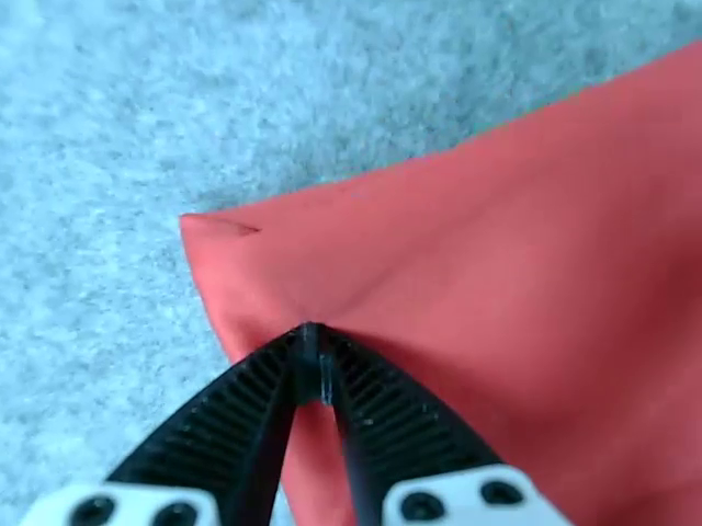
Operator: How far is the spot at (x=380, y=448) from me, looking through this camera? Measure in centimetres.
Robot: 8.8
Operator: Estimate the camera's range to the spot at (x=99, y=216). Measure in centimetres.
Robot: 12.3
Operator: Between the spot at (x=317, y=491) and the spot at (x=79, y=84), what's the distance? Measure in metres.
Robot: 0.116
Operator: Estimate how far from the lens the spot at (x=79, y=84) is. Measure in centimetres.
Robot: 11.6
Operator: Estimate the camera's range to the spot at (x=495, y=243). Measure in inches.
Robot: 5.2
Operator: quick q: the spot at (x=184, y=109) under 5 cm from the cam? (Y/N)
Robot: N
